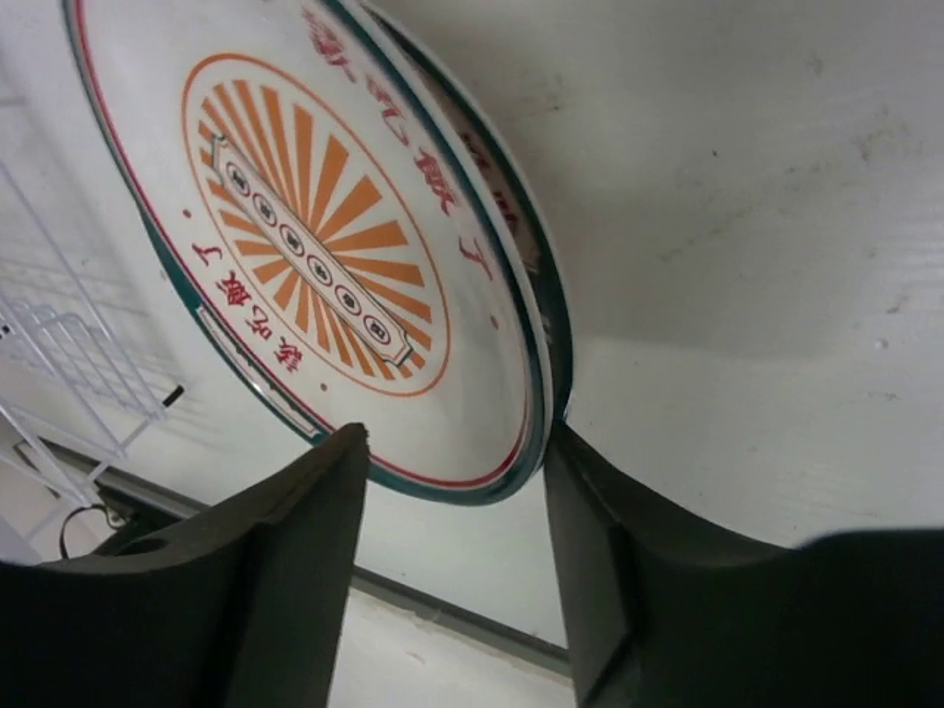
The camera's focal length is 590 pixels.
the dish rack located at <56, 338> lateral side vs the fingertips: left
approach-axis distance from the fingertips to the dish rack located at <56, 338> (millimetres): 199
